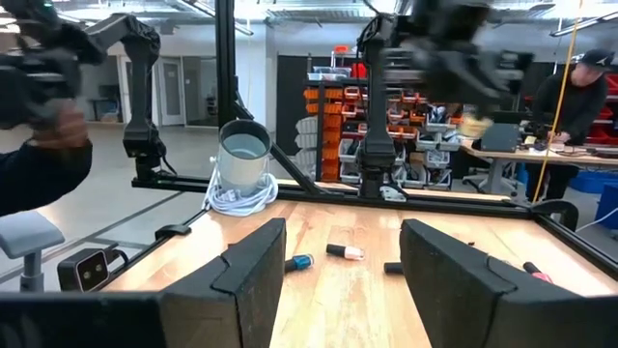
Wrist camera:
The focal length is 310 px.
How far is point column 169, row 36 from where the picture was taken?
Looks like 508.9 centimeters.
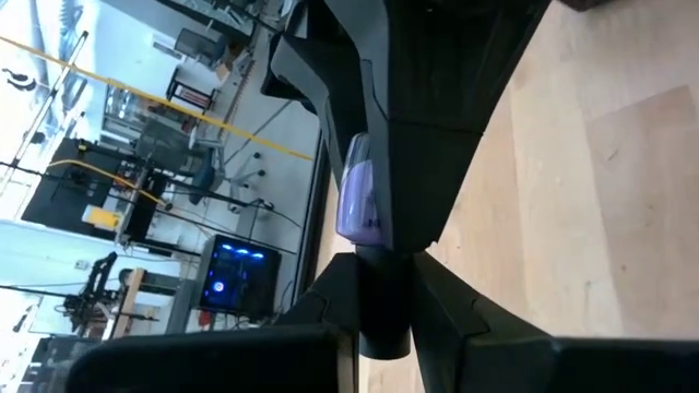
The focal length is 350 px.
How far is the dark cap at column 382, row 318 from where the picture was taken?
Looks like 9.6 centimeters.
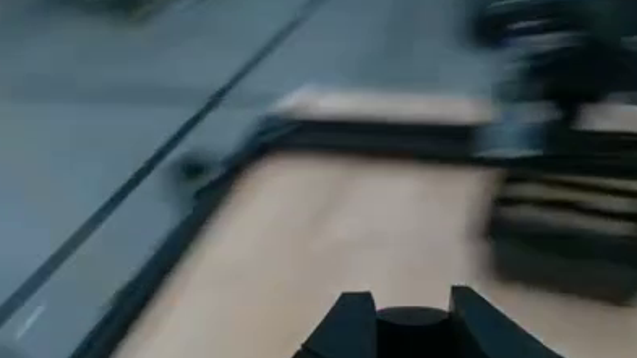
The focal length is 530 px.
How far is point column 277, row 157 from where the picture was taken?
Looks like 66.0 centimeters.
